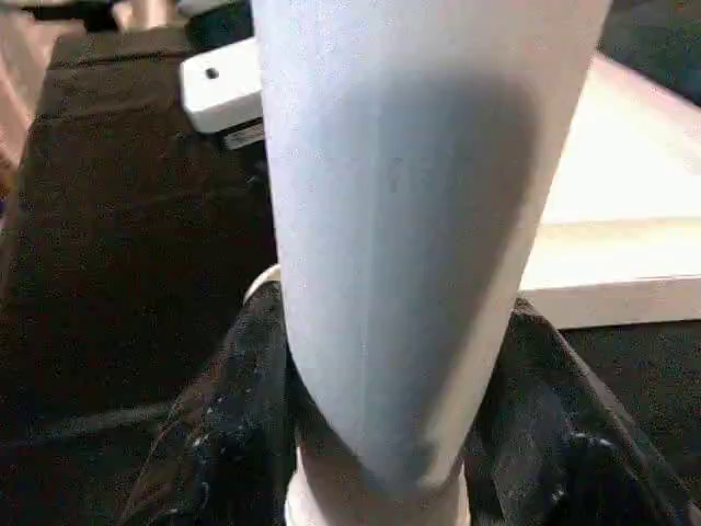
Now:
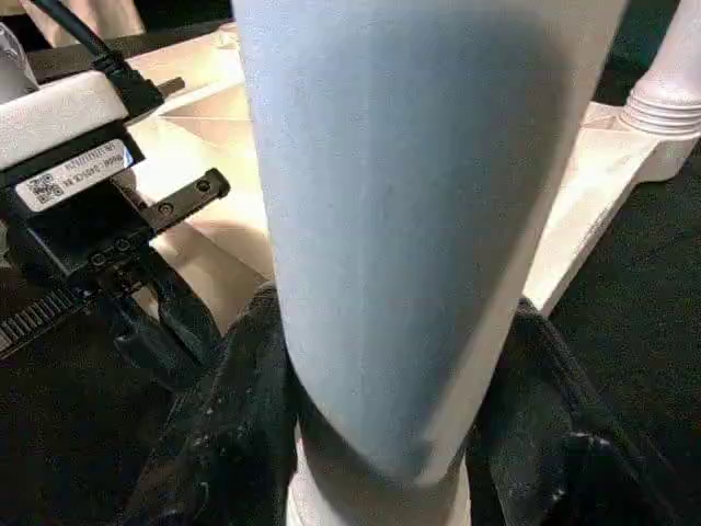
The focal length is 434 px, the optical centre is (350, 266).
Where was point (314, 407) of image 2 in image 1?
on the gripper
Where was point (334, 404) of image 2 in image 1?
on the gripper
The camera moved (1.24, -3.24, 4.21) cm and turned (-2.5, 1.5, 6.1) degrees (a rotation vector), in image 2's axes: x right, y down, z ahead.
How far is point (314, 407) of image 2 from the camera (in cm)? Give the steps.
Match in image 1: it moves with the camera, so can't triangulate
Depth by eye: about 7.4 cm
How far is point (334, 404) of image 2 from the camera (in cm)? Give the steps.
Match in image 1: it moves with the camera, so can't triangulate
Depth by eye: about 7.0 cm
